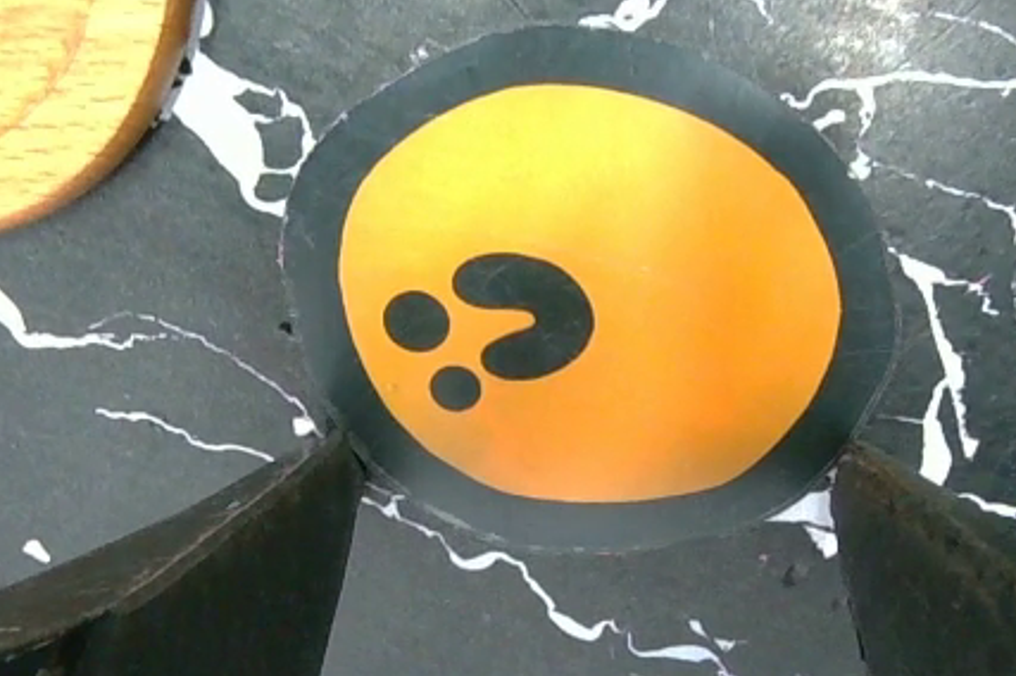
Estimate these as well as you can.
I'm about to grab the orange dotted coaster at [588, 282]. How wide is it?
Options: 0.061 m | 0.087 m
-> 0.087 m
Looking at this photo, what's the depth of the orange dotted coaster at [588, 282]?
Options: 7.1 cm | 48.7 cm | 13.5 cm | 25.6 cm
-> 13.5 cm
